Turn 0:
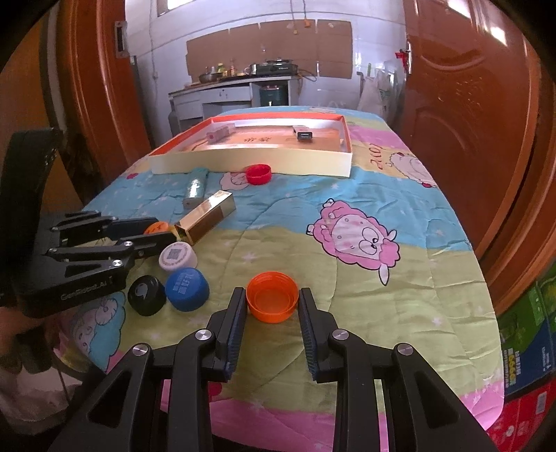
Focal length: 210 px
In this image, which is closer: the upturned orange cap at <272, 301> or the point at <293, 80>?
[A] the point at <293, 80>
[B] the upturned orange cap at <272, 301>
[B] the upturned orange cap at <272, 301>
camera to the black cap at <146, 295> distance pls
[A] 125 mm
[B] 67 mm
[A] 125 mm
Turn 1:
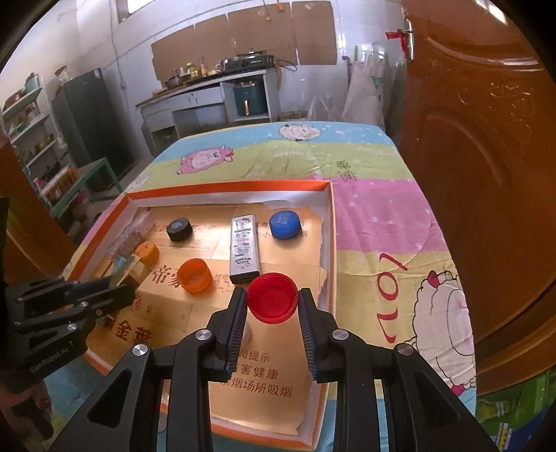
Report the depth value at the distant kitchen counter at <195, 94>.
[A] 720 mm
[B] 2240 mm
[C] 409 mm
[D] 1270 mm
[D] 1270 mm
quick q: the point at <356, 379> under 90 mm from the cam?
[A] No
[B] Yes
[B] Yes
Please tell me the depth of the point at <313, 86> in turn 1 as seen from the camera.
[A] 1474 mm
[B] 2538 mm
[A] 1474 mm
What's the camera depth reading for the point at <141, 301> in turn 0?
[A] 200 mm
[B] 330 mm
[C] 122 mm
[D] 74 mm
[C] 122 mm
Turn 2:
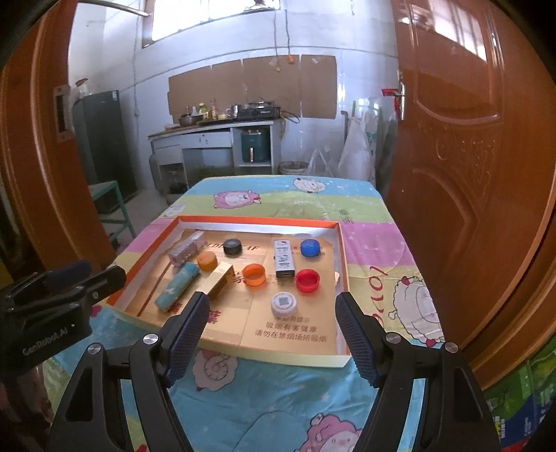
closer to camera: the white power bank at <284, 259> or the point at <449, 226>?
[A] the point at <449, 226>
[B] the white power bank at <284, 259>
[B] the white power bank at <284, 259>
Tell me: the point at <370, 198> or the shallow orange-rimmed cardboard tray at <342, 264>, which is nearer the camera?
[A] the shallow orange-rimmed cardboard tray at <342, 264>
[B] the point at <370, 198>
[A] the shallow orange-rimmed cardboard tray at <342, 264>
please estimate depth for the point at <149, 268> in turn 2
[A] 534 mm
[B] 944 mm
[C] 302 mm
[C] 302 mm
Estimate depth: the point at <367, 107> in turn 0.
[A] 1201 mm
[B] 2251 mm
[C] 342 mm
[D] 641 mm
[A] 1201 mm
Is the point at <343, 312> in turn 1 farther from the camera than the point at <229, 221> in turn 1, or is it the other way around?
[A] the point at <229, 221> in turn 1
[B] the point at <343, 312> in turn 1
[A] the point at <229, 221> in turn 1
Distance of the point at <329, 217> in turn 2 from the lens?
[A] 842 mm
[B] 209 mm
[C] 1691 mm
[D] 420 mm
[D] 420 mm
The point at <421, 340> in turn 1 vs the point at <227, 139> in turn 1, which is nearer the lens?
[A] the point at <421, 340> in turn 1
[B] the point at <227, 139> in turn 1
[A] the point at <421, 340> in turn 1
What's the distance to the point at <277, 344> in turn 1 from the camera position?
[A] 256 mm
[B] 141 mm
[B] 141 mm
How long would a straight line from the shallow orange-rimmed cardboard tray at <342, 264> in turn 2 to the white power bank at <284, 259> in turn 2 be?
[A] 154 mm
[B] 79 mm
[B] 79 mm
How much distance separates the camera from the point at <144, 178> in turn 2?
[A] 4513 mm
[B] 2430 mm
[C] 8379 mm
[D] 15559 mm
[B] 2430 mm
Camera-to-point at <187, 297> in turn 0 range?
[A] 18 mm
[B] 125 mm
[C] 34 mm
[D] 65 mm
[B] 125 mm
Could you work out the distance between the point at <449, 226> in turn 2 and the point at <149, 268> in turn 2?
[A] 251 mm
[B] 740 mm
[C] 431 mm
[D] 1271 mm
[B] 740 mm
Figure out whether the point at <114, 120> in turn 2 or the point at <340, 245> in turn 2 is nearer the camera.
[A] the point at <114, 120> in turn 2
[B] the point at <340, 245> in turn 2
[B] the point at <340, 245> in turn 2
